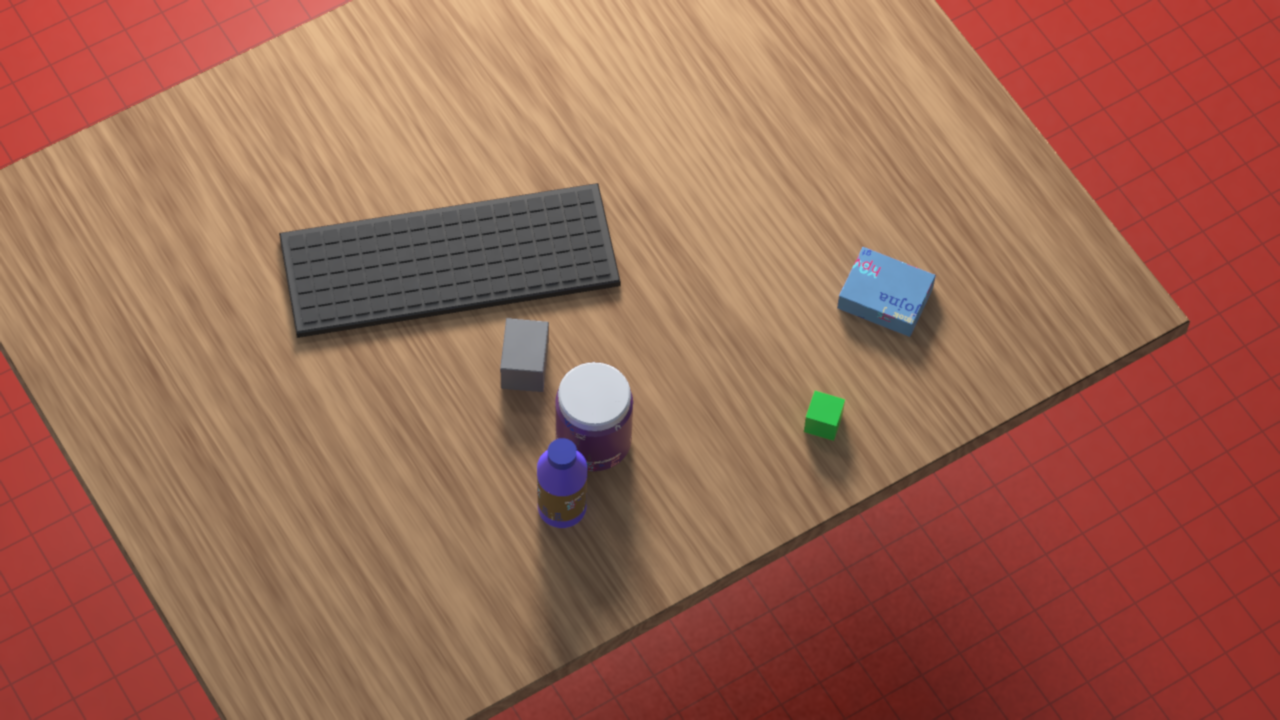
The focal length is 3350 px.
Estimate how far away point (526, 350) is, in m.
3.580
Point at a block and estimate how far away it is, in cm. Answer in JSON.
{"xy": [524, 355], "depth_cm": 357.7}
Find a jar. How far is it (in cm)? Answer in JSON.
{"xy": [595, 414], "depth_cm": 347.7}
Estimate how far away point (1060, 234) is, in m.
3.718
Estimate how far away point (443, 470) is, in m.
3.558
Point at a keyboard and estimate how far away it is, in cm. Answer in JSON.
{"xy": [448, 260], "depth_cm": 366.6}
